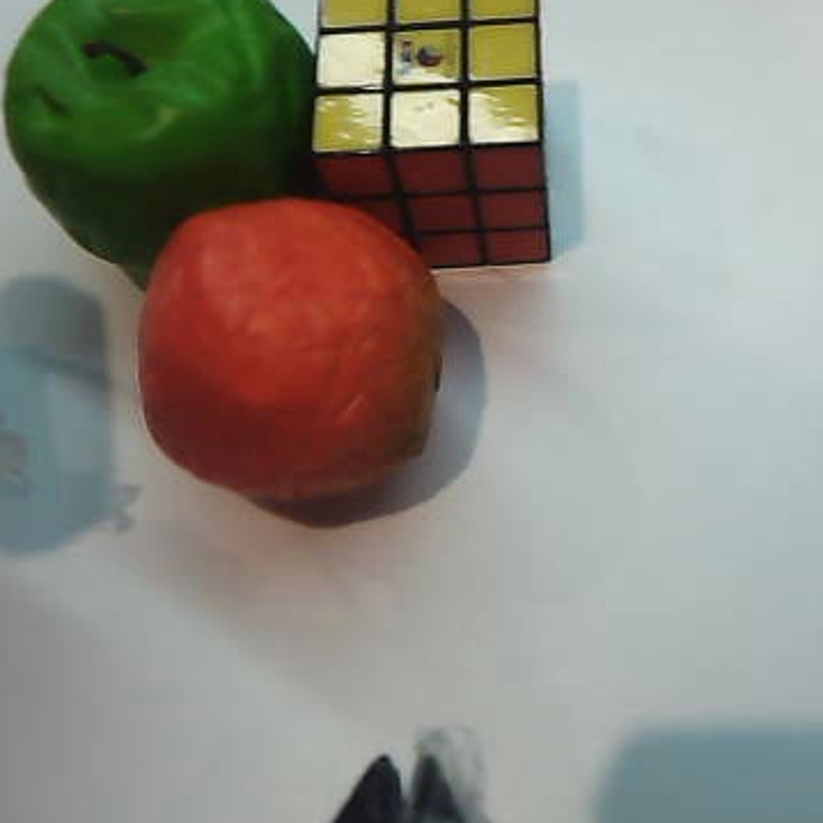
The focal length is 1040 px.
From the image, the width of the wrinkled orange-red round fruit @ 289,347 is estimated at 6.7 cm.
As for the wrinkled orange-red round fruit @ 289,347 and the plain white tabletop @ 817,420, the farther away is the plain white tabletop.
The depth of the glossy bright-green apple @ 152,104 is 24.4 cm.
